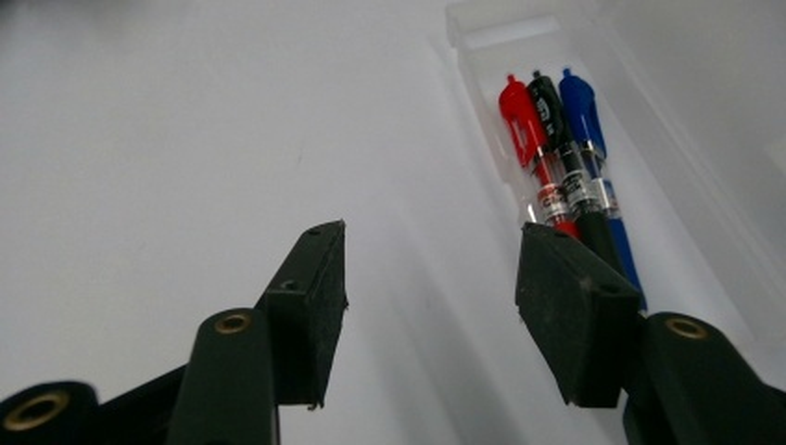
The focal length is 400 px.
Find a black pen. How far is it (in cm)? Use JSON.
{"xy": [590, 219], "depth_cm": 16.2}
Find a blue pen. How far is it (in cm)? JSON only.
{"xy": [577, 93], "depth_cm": 20.3}
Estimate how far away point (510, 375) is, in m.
0.155
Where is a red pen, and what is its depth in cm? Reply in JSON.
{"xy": [538, 160], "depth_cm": 18.4}
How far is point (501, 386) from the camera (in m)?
0.153
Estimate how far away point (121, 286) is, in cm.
19.4
